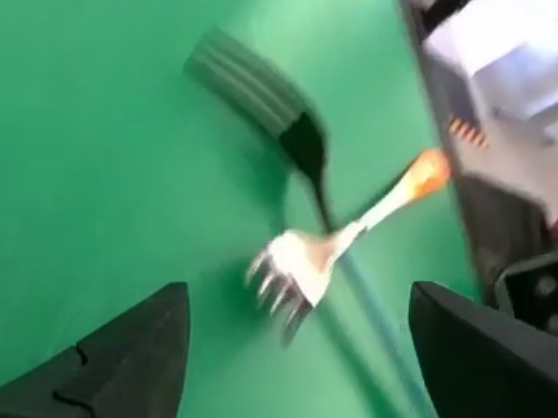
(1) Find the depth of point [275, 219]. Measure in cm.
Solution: 18.6 centimetres.
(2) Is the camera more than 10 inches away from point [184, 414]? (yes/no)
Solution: No.
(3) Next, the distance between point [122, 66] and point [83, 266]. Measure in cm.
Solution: 7.5 centimetres.
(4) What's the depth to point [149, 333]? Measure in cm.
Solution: 7.8 centimetres.
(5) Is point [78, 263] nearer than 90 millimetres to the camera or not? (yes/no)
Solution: No.
